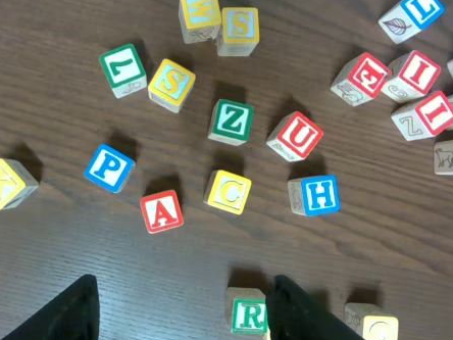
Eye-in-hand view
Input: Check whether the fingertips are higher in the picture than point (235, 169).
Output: no
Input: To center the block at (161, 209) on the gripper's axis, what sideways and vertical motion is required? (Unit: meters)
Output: left: 0.015 m, then down: 0.068 m
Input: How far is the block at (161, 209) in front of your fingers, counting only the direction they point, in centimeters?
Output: approx. 15.6 cm
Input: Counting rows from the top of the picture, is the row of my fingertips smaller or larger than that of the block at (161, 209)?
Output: larger
